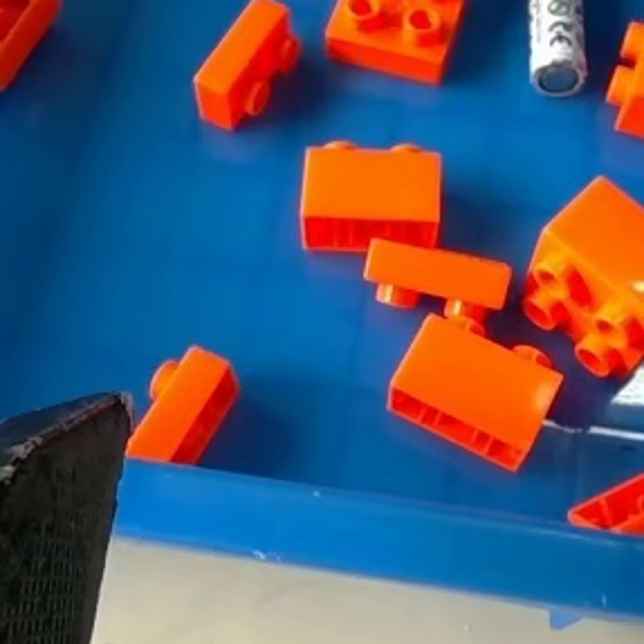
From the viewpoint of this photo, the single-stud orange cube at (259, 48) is 207 millimetres away.
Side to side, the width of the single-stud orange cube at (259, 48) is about 15 millimetres.
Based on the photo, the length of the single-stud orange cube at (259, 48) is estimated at 32 millimetres.
